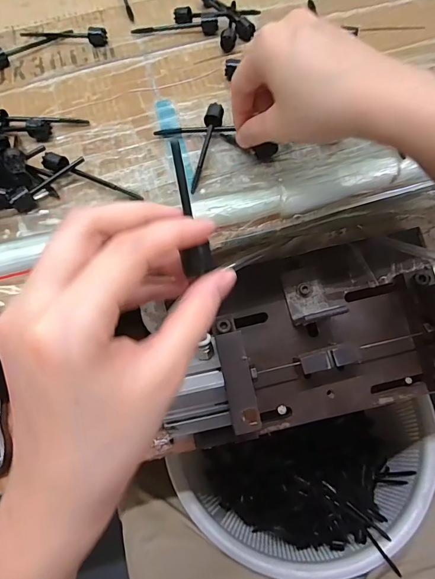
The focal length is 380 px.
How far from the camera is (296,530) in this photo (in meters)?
0.502

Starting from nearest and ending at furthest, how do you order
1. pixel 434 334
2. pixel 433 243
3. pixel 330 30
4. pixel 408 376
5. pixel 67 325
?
pixel 67 325, pixel 330 30, pixel 434 334, pixel 408 376, pixel 433 243

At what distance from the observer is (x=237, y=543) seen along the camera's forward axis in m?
0.469

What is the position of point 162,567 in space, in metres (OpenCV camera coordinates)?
(-0.066, 0.336, 0.465)

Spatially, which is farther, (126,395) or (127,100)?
(127,100)

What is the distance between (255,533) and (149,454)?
28.4cm

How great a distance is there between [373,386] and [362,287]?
0.294 ft

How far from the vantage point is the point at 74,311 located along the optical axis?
12.7cm

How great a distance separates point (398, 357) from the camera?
345mm

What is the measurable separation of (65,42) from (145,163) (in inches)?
7.56

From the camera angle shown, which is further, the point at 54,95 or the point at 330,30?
the point at 54,95

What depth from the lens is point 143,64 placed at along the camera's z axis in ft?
1.205

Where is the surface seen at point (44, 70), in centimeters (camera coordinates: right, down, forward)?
(-16.8, -21.2, 37.3)

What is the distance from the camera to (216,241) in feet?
0.896

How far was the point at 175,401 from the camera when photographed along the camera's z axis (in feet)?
0.924

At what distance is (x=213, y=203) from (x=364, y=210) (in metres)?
0.115

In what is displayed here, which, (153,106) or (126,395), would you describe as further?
(153,106)

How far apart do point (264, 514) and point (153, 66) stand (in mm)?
566

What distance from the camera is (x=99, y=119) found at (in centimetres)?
33.9

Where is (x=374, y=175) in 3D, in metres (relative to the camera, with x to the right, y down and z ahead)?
(0.113, -0.082, 0.278)

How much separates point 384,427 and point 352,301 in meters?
0.354

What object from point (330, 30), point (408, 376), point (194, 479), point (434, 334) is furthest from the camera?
point (194, 479)

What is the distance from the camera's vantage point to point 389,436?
597 millimetres
